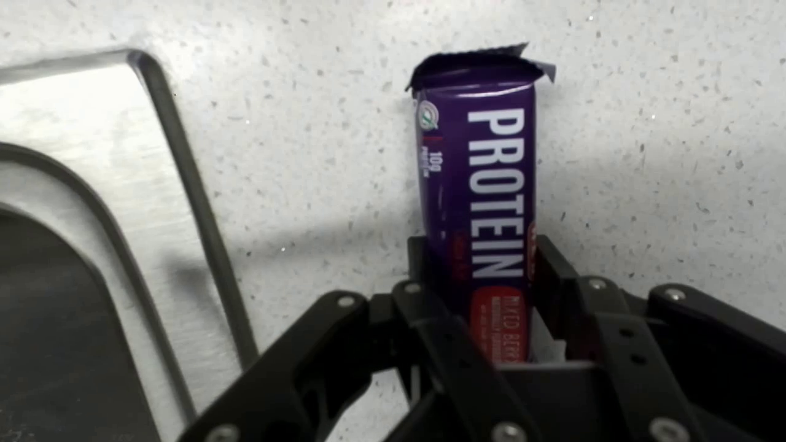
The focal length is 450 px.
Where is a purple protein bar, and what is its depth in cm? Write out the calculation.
Pixel: (473, 86)
Edge pixels: (420, 195), (534, 206)
Span in the image = √((534 − 420)² + (206 − 195)²) = 115 px
Real span ≈ 3.6 cm
Depth = focal length × real span ÷ span in the image = 450 × 3.6 ÷ 115 = 14.1 cm
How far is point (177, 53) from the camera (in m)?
0.159
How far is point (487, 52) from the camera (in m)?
0.131
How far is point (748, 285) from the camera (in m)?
0.188
